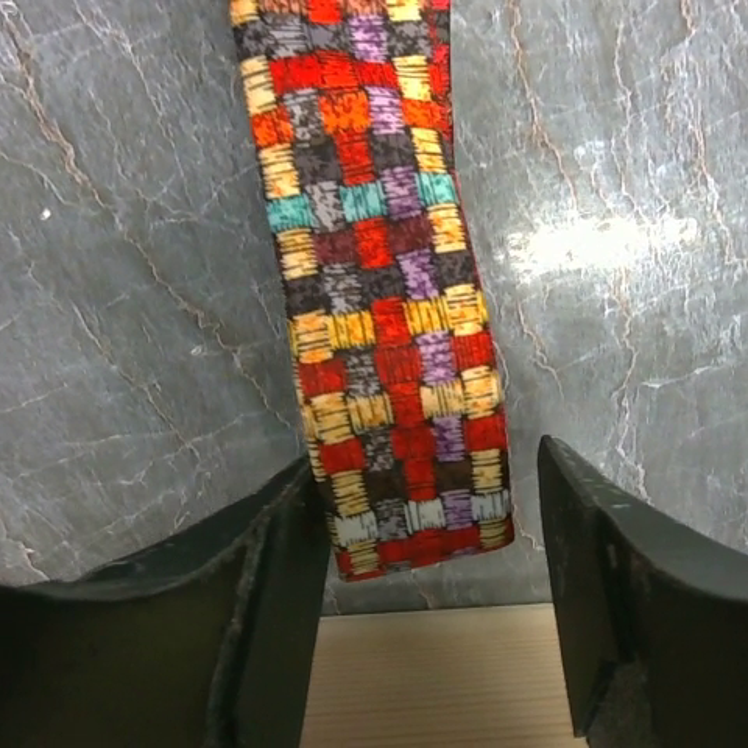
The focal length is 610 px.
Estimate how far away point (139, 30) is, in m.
0.112
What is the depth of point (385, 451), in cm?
10.9
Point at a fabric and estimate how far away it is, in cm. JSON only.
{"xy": [345, 77], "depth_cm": 10.0}
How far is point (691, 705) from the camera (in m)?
0.060
